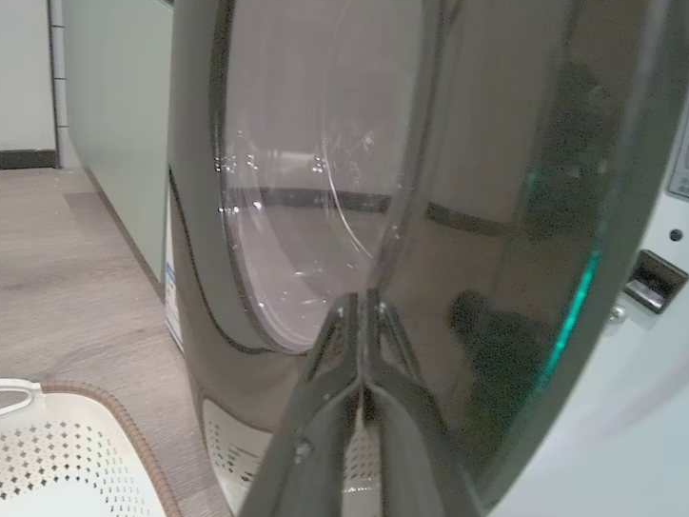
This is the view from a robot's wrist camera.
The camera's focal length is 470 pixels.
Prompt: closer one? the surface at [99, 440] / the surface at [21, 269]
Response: Going with the surface at [99, 440].

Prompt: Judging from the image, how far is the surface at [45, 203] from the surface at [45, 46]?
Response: It comes to 331mm.

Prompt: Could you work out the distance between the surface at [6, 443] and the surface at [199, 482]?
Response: About 222mm.

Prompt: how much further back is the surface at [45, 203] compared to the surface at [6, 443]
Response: The surface at [45, 203] sits 522mm further back.

